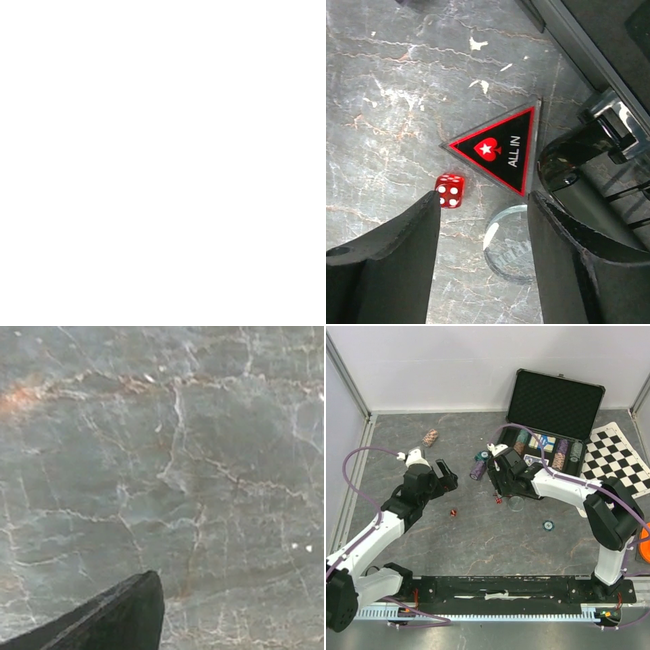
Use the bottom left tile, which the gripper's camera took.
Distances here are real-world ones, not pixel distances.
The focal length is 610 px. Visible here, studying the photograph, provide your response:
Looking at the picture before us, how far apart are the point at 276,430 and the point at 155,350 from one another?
0.06m

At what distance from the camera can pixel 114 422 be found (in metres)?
0.27

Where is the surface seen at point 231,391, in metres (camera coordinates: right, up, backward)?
(0.031, 0.043, -0.279)

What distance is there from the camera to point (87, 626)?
0.12 m

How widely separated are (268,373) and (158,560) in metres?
0.10

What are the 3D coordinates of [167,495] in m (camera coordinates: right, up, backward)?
(0.003, -0.003, -0.269)

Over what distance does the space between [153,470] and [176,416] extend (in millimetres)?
26

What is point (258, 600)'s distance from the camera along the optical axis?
0.27m

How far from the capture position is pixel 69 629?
4.51 inches

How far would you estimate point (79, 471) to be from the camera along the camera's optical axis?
0.871 ft

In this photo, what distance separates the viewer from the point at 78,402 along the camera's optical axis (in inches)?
10.57

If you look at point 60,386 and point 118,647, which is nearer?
point 118,647

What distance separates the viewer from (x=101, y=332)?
0.27 meters

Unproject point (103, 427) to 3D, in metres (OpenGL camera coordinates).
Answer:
(-0.022, 0.024, -0.269)

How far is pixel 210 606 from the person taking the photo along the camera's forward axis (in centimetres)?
26.6

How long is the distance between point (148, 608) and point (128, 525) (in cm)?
12.2

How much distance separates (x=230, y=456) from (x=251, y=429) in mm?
16

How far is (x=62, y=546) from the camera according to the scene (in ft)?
0.86
